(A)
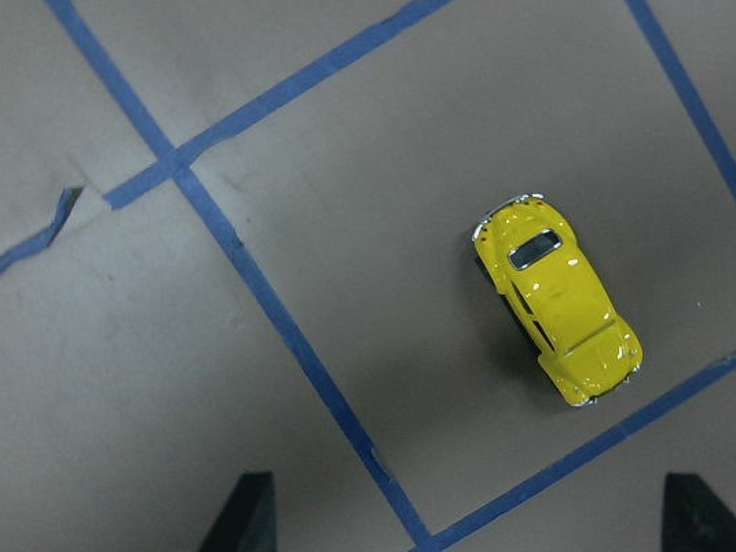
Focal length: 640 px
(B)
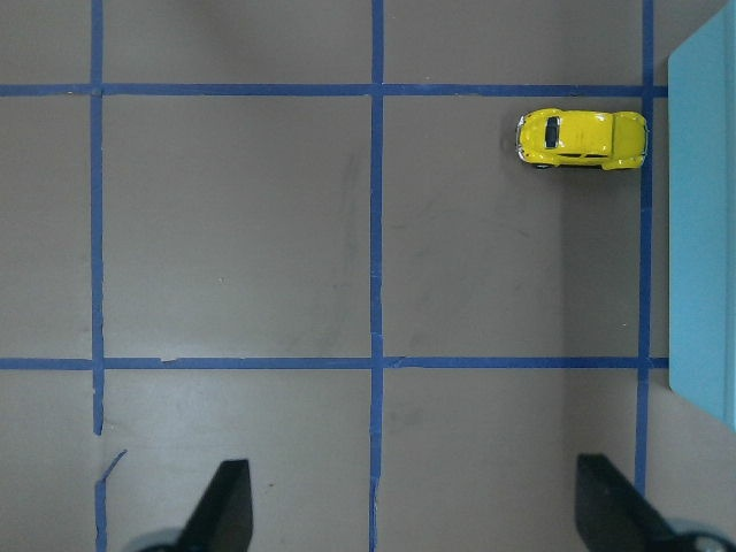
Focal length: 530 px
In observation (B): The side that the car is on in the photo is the right.
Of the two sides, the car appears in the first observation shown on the right.
